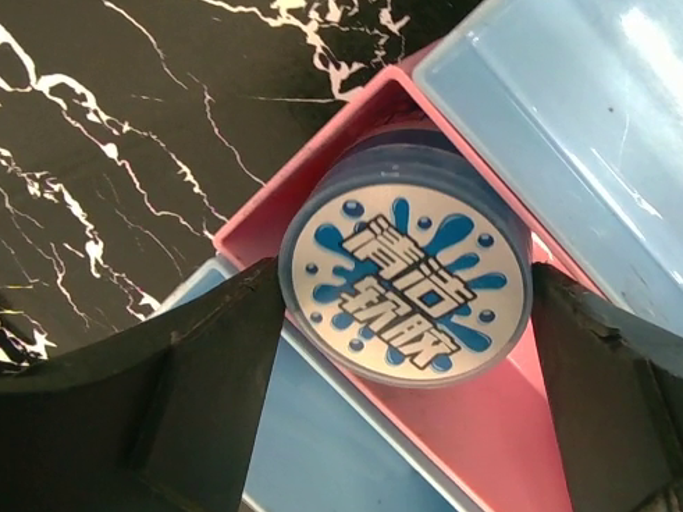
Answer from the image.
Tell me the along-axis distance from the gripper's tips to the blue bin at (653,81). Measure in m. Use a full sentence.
The axial distance from the jaws to the blue bin at (653,81) is 0.057 m.
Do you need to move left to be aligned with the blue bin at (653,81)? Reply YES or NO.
NO
